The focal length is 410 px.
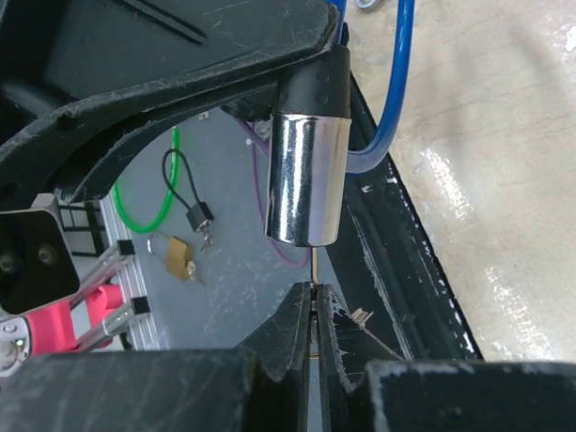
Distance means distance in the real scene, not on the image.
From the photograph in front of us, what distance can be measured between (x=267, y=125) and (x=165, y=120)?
1.251ft

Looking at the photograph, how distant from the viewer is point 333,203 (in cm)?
12.1

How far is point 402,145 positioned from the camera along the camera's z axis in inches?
15.67

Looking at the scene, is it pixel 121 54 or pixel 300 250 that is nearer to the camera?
pixel 121 54

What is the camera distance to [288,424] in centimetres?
5.2

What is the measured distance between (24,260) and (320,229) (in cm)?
12.7

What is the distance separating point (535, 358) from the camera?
12.42 inches

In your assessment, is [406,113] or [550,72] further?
[406,113]

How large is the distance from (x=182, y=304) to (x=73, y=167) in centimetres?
52.6

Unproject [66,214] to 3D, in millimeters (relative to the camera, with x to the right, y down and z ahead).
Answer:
(-1252, -7, 2410)

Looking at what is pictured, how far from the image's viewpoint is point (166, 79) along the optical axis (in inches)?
4.59

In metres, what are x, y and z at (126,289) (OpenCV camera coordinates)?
(-0.294, 0.135, 0.769)

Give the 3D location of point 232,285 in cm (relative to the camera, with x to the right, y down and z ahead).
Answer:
(-7.4, 9.6, 56.5)

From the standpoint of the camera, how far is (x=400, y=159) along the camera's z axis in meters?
0.399

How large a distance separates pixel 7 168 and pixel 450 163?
0.335 m

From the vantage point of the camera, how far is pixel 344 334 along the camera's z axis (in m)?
0.090

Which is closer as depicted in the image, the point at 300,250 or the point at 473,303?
the point at 473,303

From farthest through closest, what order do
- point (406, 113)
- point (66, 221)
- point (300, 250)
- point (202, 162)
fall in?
point (66, 221) → point (202, 162) → point (300, 250) → point (406, 113)

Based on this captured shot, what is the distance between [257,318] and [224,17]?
45.7 centimetres

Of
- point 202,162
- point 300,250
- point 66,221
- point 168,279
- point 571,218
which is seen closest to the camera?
point 571,218

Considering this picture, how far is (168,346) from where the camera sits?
67.6 centimetres

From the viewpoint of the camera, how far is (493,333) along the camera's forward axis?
0.338 metres

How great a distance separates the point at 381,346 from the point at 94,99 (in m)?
0.099
